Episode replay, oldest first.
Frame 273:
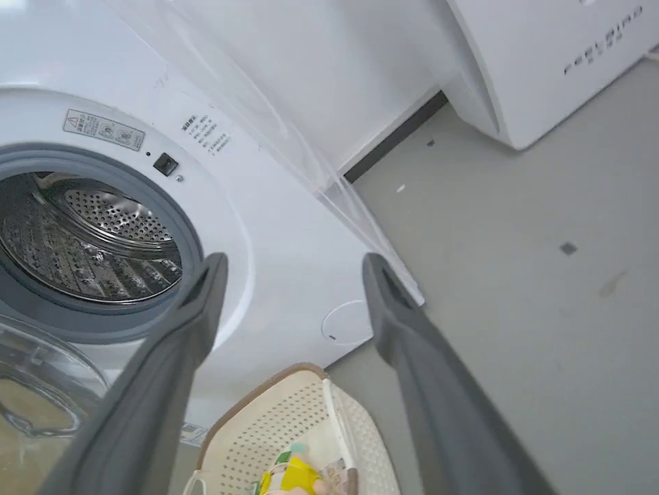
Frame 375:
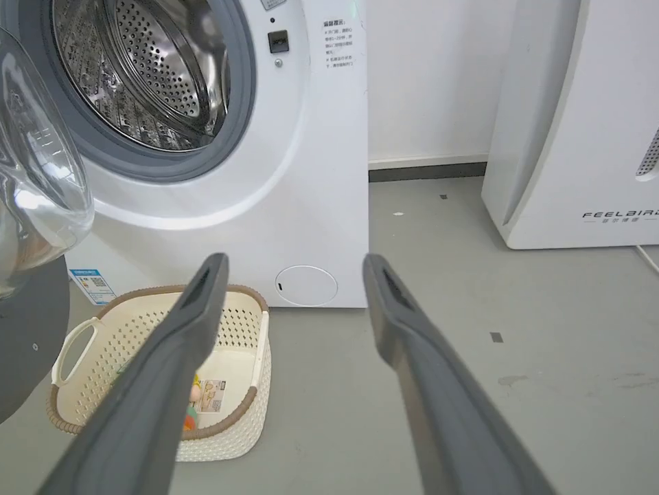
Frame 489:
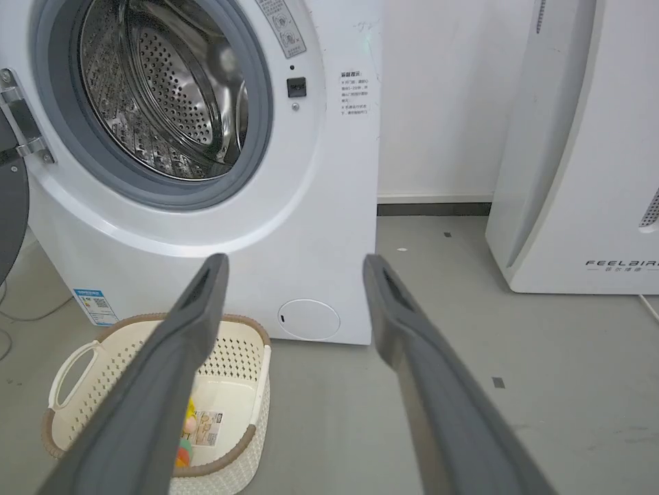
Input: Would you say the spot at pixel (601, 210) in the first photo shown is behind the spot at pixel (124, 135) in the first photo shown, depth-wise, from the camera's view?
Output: yes
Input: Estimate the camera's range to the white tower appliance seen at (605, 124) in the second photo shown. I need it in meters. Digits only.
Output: 0.563
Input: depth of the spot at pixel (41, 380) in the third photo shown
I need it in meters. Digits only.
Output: 0.622
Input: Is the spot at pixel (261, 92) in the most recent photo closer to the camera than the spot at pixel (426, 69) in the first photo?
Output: yes
